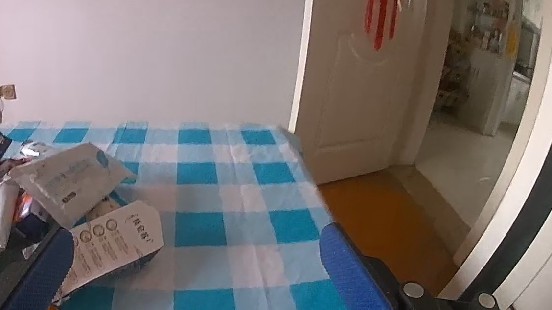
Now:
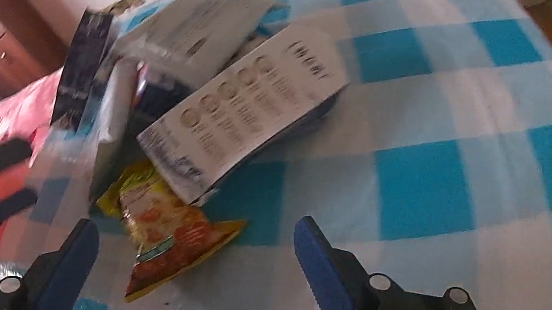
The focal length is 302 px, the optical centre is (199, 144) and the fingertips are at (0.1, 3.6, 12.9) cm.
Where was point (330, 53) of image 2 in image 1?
[155, 226]
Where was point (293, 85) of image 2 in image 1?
[127, 242]
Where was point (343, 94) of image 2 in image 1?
[159, 252]
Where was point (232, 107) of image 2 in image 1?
[87, 247]
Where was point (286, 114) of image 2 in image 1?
[119, 259]
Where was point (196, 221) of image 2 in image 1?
out of view
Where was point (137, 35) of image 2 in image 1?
[29, 171]
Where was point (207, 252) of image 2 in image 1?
out of view
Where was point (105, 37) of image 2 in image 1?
[1, 156]
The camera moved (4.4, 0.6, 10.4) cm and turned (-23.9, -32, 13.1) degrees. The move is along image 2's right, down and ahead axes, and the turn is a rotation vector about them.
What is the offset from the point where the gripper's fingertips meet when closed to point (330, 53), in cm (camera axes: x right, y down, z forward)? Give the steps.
In image 1: (155, 226)
Lens distortion: too large to triangulate
Depth by eye ≈ 18.5 cm
Right of the camera ≈ 8.9 cm
Down from the camera ≈ -6.2 cm
Offset = (right, down, depth) - fingertips = (8.9, -6.2, 18.5) - (0.1, 3.6, 12.9) = (8.8, -9.8, 5.6) cm
Would the fingertips close on that exact spot? no
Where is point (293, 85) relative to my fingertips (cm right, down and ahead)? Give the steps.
In image 1: (127, 242)
Lens distortion: too large to triangulate
Depth by eye ≈ 18.0 cm
Right of the camera ≈ 5.9 cm
Down from the camera ≈ -3.7 cm
Offset = (right, down, depth) - fingertips = (5.9, -3.7, 18.0) - (0.1, 3.6, 12.9) = (5.8, -7.3, 5.1) cm
Would the fingertips close on that exact spot? no
